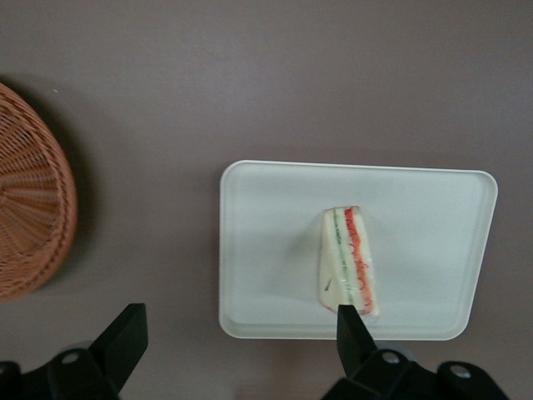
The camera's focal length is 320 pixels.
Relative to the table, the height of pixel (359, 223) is 20 mm.
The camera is 424 mm above the table.
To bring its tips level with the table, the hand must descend 279 mm.
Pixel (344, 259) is 57 mm above the table.
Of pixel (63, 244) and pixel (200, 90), pixel (63, 244) is higher.
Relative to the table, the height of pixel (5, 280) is 38 mm.
